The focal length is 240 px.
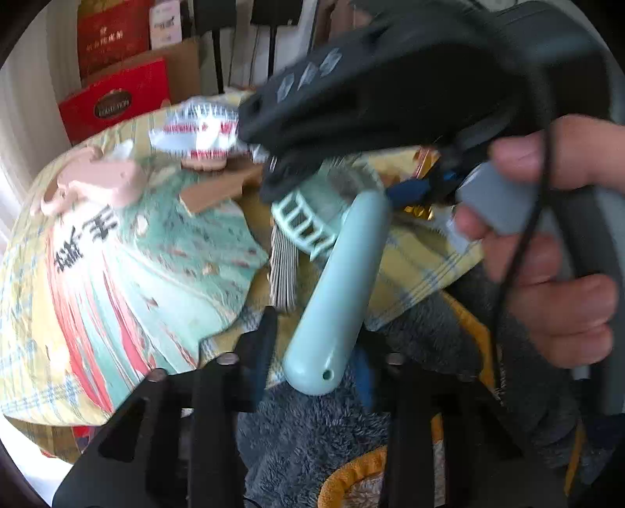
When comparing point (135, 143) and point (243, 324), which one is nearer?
point (243, 324)

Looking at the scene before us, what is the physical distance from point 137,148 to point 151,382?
0.895 ft

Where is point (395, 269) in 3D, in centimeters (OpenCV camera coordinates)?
(5.8, 1.2, 15.6)

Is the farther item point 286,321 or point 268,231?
point 268,231

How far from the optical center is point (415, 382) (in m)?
0.065

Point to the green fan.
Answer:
[336,289]

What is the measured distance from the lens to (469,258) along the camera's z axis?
0.558ft

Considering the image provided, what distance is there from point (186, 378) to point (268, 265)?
0.087 m

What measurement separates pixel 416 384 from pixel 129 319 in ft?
0.480

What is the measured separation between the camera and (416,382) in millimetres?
65

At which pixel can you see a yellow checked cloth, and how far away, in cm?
[426, 258], 16.4 cm

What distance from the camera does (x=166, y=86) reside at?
0.424 m

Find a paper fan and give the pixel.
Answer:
[129, 266]

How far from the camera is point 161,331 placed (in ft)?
0.357

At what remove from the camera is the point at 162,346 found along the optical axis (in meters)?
0.105

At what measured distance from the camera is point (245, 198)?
17.4 centimetres

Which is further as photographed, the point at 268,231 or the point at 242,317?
the point at 268,231

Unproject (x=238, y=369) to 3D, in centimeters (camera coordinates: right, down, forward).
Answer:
(-2.6, 4.2, 7.6)

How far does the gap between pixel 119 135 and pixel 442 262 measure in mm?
421

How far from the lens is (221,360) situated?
0.254 ft
